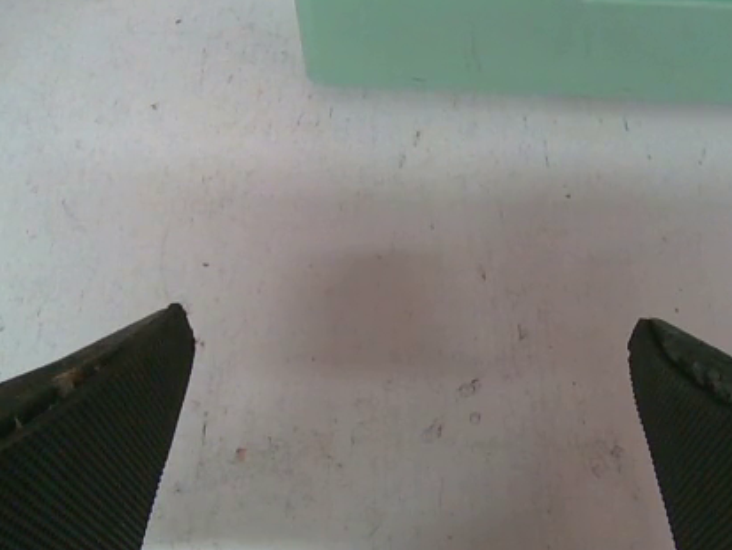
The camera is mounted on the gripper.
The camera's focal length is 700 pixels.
In this picture, how far from the camera is pixel (445, 6)?
(1) 11.2 cm
(2) 19.3 cm
(3) 3.7 cm
(4) 6.4 cm
=> (2)
dist pixel (569, 109) to pixel (277, 114)?
(1) 5.8 cm
(2) 9.7 cm
=> (2)
For this image, is pixel (569, 109) less than 16 cm away from the camera?
(1) No
(2) Yes
=> (1)
